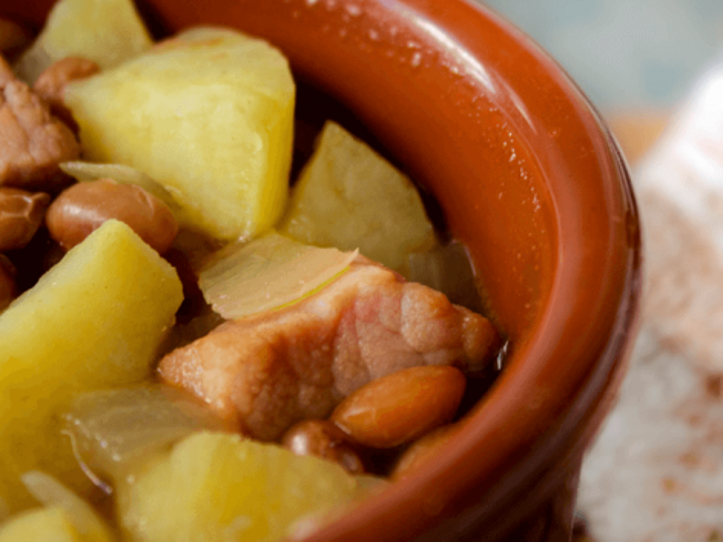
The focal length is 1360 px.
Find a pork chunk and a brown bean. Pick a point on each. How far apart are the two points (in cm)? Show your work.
Pork chunk: at (327, 350), depth ≈ 15.3 cm
Brown bean: at (401, 406), depth ≈ 14.5 cm
Difference in the image plane ≈ 1.0 cm
Depth difference = 15.3 - 14.5 = 0.8 cm
Distance = sqrt(difference in the image plane^2 + depth difference^2) = sqrt(1.0^2 + 0.8^2) = 1.3 cm
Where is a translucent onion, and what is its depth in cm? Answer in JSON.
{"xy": [134, 426], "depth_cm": 14.4}
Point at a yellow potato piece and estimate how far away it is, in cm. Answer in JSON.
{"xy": [33, 378], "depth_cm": 14.4}
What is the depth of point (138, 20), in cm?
19.1
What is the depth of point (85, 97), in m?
0.17
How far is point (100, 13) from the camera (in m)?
0.19
